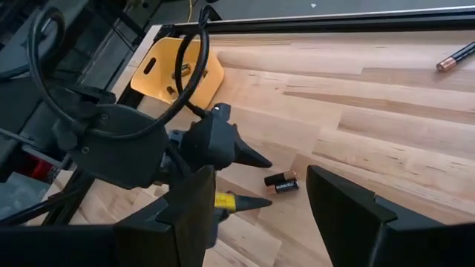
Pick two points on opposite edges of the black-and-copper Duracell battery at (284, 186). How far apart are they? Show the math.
True span ≈ 5.0 cm
Opposite edges: (266, 191), (297, 183)
Apparent span = sqrt((297 - 266)^2 + (191 - 183)^2) = 32 px
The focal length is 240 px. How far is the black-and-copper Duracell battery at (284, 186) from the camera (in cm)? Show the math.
Depth = focal length * true span / apparent span = 240 * 5.0 / 32 = 37.5 cm
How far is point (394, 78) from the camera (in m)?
0.351
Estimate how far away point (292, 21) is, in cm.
48.5
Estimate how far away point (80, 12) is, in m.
0.858
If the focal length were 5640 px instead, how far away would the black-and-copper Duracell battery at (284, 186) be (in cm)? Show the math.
Depth = focal length * true span / apparent span = 5640 * 5.0 / 32 = 881.2 cm
